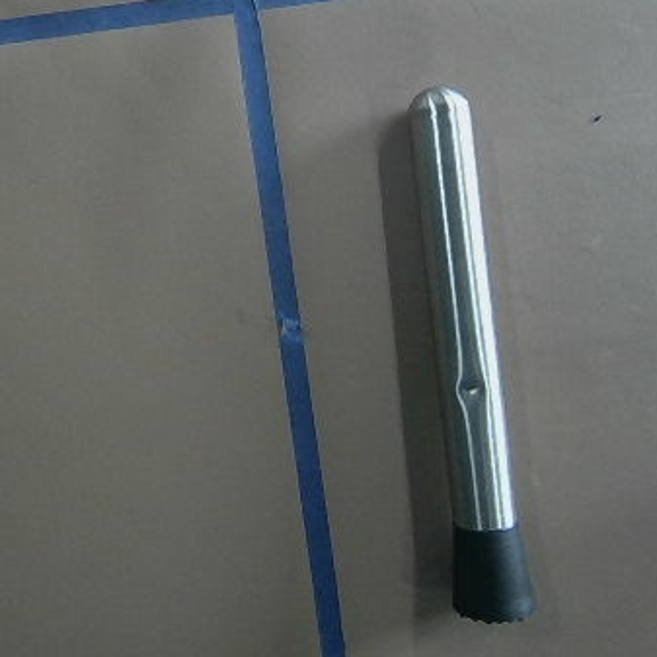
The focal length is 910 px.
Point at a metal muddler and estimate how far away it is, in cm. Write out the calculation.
Pixel: (492, 570)
Edges: (426, 92), (497, 621)
Span in the image = √((497 - 426)² + (621 - 92)²) = 534 px
Real span ≈ 20.8 cm
Depth = focal length · real span / span in the image = 910 · 20.8 / 534 = 35.4 cm
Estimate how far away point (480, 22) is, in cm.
36.8
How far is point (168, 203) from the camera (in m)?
0.36
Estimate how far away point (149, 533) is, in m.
0.37
